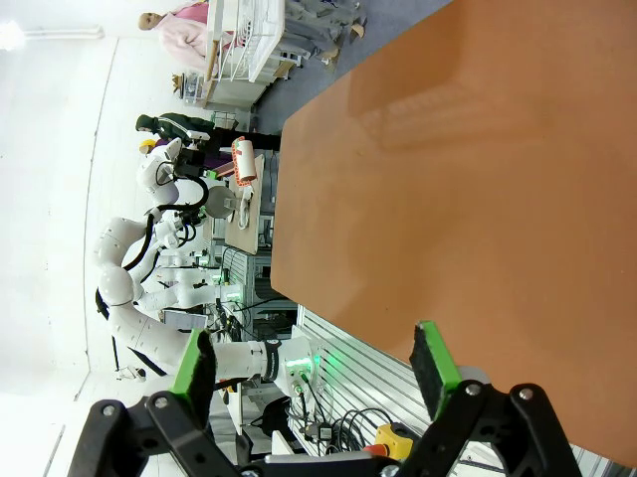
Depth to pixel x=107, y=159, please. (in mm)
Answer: 2918
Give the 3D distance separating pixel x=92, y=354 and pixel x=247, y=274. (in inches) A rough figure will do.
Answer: 85
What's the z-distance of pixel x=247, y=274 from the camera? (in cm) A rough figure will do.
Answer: 201
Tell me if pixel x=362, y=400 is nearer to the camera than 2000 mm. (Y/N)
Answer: Y.
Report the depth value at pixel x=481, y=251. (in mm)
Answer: 446
